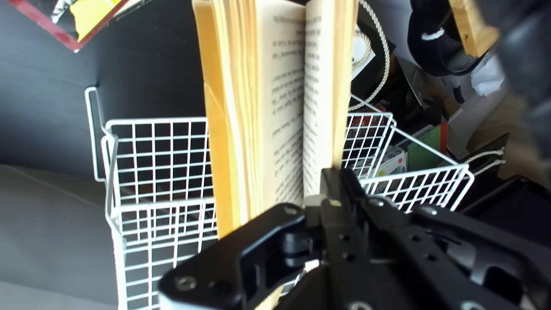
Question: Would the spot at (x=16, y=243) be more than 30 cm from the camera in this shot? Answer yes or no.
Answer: yes

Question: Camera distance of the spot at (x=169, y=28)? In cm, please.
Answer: approximately 57.8 cm

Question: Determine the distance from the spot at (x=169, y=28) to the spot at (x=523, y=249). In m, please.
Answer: approximately 0.612 m

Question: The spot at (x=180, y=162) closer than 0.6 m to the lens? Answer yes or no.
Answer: no

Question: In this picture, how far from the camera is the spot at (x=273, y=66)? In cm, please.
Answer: approximately 18.7 cm

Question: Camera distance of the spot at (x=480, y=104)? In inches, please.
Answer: approximately 62.8 in

